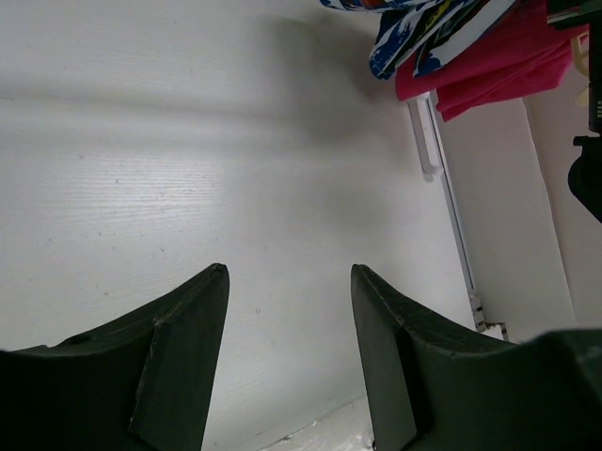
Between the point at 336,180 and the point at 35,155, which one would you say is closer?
the point at 35,155

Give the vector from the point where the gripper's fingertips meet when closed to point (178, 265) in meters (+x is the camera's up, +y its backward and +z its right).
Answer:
(-0.024, -0.276, -0.139)

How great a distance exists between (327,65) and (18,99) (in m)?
0.452

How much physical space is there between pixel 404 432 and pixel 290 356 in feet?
1.401

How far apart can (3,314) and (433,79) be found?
613mm

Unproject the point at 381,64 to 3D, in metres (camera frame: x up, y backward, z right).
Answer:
(0.238, -0.522, 0.111)

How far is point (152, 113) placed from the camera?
1.449 feet

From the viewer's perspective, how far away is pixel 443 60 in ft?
1.699

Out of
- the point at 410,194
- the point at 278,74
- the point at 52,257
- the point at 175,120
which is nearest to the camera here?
the point at 52,257

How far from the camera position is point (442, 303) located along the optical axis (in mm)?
689

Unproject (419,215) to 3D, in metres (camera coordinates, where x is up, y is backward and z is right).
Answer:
(0.029, -0.701, 0.222)

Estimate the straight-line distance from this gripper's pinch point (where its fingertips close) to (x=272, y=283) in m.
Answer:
0.348

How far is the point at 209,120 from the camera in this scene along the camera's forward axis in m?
0.483

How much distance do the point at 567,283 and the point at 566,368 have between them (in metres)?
0.832

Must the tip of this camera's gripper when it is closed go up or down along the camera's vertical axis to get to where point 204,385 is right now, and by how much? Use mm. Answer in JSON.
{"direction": "down", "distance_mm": 32}

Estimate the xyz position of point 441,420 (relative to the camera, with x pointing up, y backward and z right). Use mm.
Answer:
(-32, -61, 23)

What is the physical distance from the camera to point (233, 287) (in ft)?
1.508

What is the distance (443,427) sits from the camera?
0.061 metres

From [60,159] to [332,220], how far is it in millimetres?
360

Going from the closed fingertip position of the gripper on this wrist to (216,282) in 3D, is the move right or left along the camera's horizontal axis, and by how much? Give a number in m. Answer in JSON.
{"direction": "left", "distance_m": 0.024}

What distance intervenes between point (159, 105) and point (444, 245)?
564mm

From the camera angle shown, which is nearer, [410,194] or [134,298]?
[134,298]

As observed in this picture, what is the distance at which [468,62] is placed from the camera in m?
0.529

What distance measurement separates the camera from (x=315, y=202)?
22.05 inches

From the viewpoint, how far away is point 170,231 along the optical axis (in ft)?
1.404

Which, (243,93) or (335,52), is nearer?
(243,93)

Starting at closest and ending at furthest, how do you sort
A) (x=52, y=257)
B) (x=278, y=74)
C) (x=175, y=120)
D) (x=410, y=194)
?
(x=52, y=257) < (x=175, y=120) < (x=278, y=74) < (x=410, y=194)
